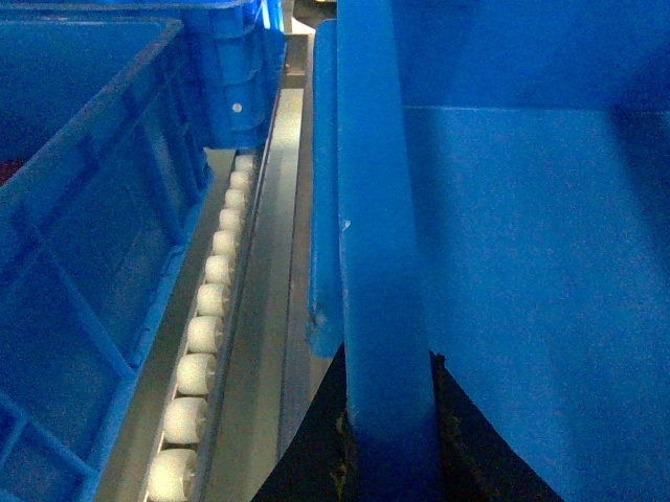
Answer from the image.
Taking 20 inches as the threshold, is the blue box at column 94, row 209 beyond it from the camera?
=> no
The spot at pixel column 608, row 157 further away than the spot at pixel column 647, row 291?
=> yes
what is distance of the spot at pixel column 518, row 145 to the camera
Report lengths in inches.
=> 12.0
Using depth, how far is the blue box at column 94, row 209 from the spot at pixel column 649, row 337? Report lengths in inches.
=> 13.2
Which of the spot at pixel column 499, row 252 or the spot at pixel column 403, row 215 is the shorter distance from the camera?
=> spot at pixel column 403, row 215
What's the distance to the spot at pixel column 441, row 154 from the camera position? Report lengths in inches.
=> 11.9
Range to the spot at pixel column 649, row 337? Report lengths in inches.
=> 9.7
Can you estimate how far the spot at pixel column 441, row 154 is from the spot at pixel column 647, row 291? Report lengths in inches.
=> 6.2
